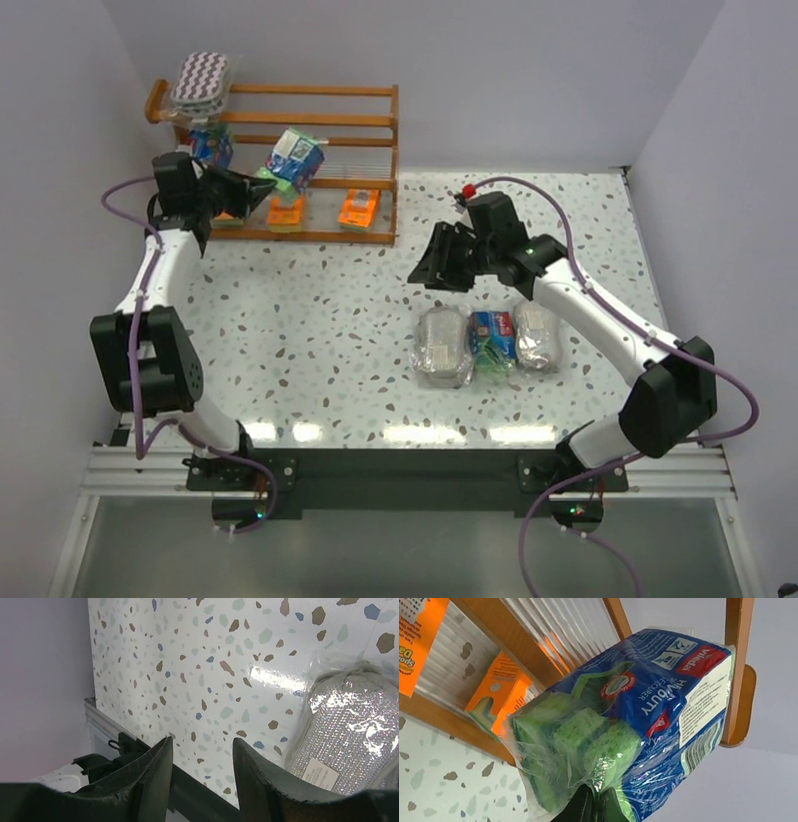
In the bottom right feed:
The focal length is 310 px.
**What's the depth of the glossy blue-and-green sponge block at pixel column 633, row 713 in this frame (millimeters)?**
about 139 mm

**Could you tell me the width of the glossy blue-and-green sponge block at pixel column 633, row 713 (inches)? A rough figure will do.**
about 3 in

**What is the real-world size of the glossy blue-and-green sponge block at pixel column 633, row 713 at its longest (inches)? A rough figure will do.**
about 5 in

